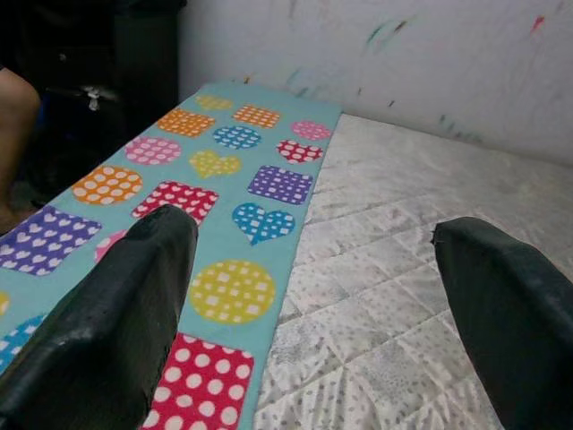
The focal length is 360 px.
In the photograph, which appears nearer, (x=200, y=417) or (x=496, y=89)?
(x=200, y=417)

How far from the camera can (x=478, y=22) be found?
107.7 centimetres

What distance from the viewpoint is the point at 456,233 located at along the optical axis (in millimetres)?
94

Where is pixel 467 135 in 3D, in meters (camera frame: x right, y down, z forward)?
(0.632, -0.266, 1.252)

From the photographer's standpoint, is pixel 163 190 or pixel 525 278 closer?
pixel 525 278

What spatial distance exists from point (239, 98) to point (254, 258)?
718 mm

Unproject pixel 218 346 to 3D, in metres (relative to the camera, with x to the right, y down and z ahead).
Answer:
(-0.090, 0.178, 0.487)

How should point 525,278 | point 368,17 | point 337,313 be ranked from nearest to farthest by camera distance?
point 525,278, point 337,313, point 368,17

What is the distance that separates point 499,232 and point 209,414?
1.391 feet

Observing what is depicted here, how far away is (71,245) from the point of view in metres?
0.586

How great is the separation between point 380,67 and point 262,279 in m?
0.912

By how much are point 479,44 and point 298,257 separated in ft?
3.080

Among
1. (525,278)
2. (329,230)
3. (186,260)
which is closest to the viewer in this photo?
(525,278)

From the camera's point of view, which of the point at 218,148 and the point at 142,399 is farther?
the point at 218,148

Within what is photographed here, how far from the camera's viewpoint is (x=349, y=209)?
80.6cm

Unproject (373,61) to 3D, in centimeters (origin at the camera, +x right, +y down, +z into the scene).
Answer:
(29.2, -49.8, 119.3)

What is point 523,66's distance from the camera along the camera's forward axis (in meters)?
1.112

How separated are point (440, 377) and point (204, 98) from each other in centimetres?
98.6

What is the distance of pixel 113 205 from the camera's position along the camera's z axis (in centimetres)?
68.3

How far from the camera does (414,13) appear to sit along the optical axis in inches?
43.24

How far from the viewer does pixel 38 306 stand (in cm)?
48.9

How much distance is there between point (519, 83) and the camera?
1.137m

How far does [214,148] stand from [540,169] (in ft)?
3.367
